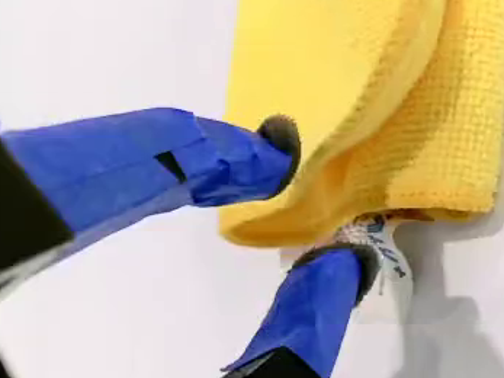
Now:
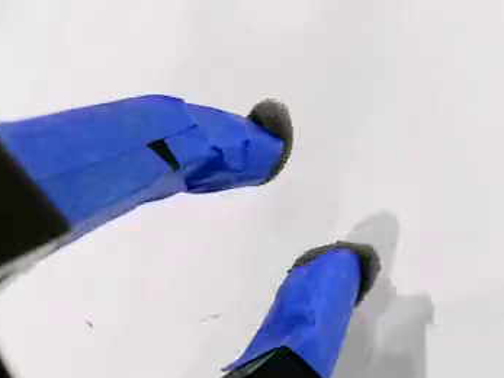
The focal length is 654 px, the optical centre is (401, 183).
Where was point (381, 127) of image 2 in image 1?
out of view
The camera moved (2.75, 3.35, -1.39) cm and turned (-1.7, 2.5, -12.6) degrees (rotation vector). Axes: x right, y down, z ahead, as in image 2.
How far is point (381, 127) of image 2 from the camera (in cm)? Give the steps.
Same point in image 1: out of view, so can't triangulate
Depth ≈ 19.0 cm
